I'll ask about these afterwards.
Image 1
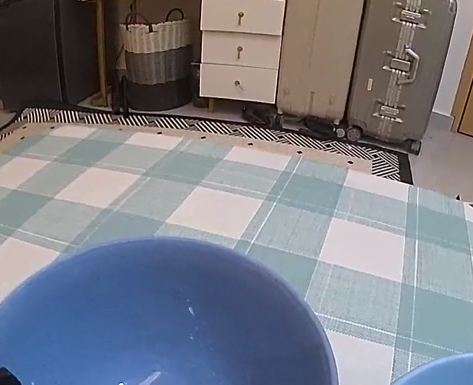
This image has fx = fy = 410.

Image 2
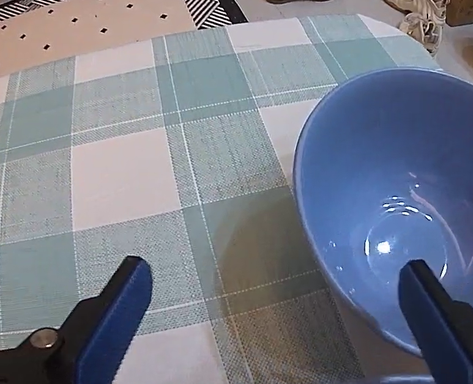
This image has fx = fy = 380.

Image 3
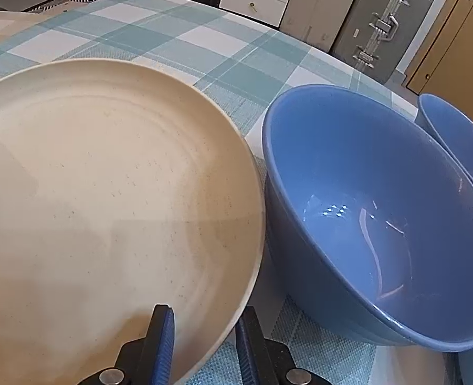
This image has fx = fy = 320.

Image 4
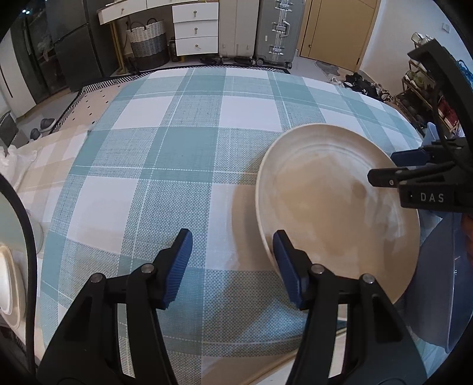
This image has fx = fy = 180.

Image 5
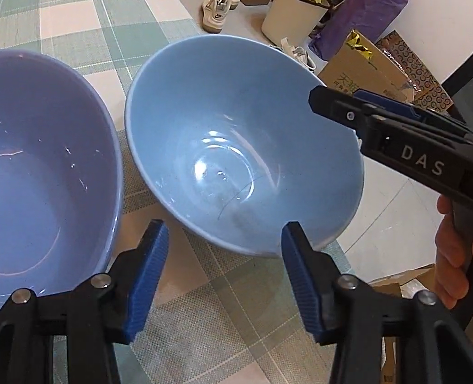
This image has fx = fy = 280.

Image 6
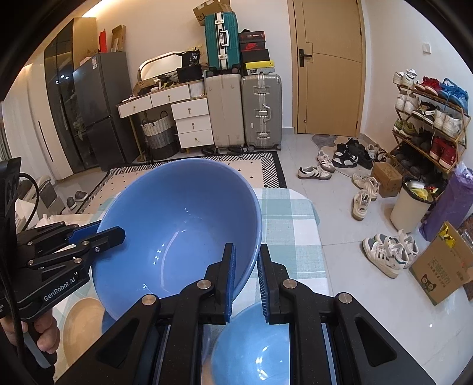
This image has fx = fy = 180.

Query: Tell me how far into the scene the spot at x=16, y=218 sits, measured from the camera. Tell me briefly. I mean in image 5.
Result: 18.7 centimetres, roughly.
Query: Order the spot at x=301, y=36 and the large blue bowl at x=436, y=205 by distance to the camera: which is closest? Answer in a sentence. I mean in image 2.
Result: I'd say the large blue bowl at x=436, y=205.
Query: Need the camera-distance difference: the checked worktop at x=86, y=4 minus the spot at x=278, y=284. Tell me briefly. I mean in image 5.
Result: About 6.2 centimetres further away.
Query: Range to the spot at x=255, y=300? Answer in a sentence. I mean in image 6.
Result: I'd estimate 30.9 centimetres.
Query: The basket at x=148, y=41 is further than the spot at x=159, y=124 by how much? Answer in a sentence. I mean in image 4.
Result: My estimate is 103.2 centimetres.
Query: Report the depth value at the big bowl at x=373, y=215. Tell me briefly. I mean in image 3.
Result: 24.5 centimetres or so.
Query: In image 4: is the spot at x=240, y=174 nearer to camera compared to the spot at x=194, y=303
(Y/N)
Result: N.
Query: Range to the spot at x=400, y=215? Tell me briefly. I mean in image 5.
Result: About 129.9 centimetres.
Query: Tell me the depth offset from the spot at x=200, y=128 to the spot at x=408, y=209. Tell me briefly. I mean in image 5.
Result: About 109.1 centimetres.
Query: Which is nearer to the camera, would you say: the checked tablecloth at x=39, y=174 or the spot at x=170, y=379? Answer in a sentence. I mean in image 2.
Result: The spot at x=170, y=379 is the nearer one.
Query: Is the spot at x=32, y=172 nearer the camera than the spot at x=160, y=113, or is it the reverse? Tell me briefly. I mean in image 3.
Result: The spot at x=32, y=172, I think.
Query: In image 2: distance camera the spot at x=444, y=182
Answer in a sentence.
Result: It's roughly 26.7 centimetres from the lens.
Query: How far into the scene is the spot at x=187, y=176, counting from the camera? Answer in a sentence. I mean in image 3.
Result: That's 17.7 centimetres.
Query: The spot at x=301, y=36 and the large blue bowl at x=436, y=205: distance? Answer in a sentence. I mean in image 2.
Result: That's roughly 26.2 centimetres.
